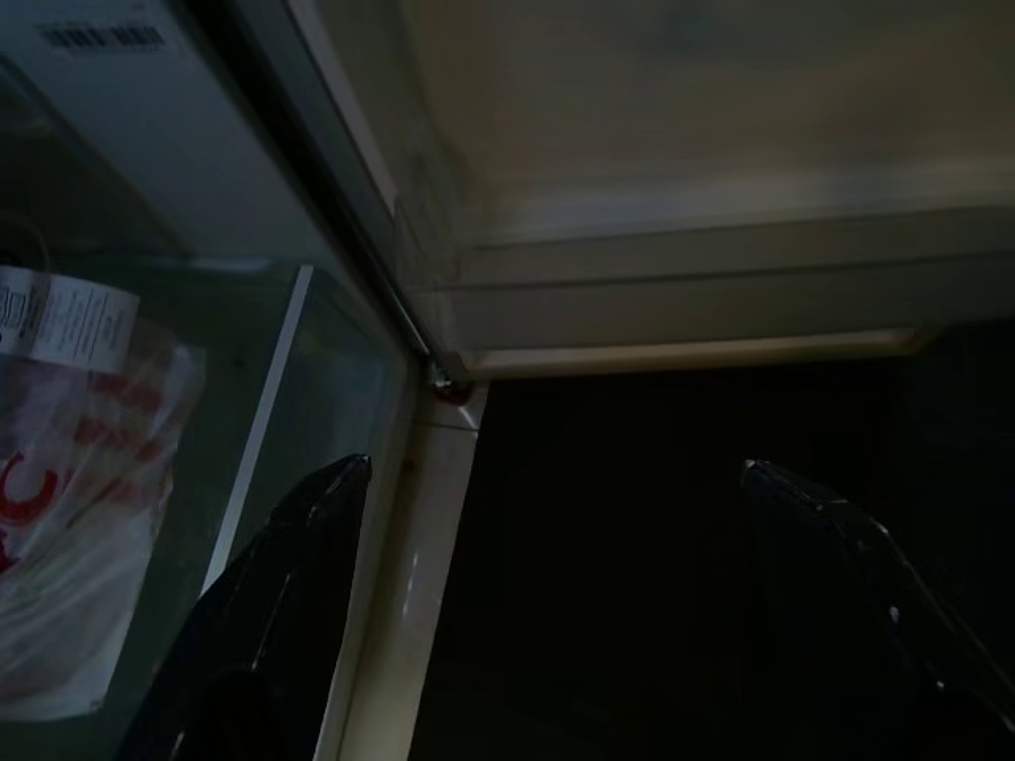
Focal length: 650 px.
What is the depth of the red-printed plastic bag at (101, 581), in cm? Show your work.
Real span ≈ 20.5 cm
Edges: (101, 374), (101, 703)
Span in pixels = 703 - 374 = 329 px
Depth = focal length × real span / span in pixels = 650 × 20.5 / 329 = 40.5 cm
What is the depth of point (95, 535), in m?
0.41
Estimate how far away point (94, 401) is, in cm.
40.2
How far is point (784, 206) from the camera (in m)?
0.45
